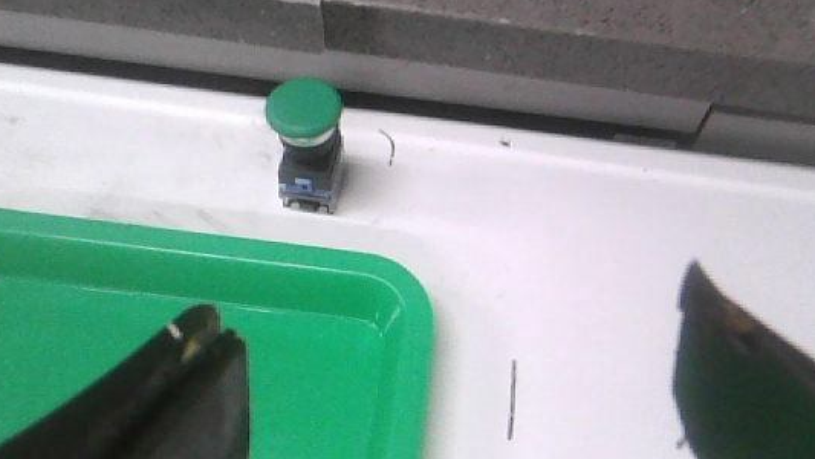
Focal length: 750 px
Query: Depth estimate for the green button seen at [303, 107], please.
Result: 37.2 centimeters.
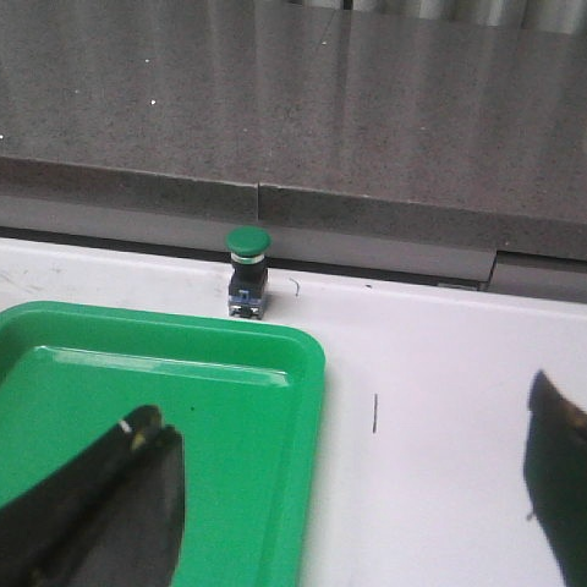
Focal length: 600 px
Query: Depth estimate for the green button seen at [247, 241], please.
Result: 50.3 centimeters.
